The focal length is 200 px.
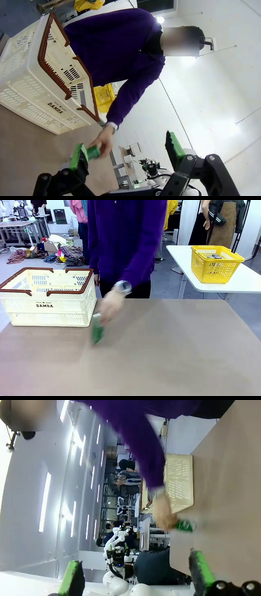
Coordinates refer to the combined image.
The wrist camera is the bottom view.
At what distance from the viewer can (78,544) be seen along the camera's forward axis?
4.995 meters

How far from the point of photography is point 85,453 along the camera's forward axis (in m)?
4.864

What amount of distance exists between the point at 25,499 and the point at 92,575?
119.77 inches

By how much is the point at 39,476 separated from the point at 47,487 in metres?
0.363

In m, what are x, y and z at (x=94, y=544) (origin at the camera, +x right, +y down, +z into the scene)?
(-0.979, 1.255, 5.284)

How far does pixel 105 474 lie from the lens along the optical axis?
5536 mm

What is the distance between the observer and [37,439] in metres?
2.677

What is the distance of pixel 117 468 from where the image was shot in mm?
5557

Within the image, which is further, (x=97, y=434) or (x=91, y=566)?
(x=97, y=434)

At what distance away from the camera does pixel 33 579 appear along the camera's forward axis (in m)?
1.757

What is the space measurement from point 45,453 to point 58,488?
35.68 inches

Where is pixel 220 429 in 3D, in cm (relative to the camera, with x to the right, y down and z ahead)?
(33.0, -25.6, 65.8)

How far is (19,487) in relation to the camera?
2.280 m

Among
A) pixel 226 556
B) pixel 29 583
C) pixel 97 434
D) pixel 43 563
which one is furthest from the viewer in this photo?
pixel 97 434

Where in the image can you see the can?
(185,526)

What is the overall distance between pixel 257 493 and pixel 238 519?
0.113 metres

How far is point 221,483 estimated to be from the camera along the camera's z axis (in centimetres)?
65.0

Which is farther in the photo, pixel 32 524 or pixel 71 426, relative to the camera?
pixel 71 426
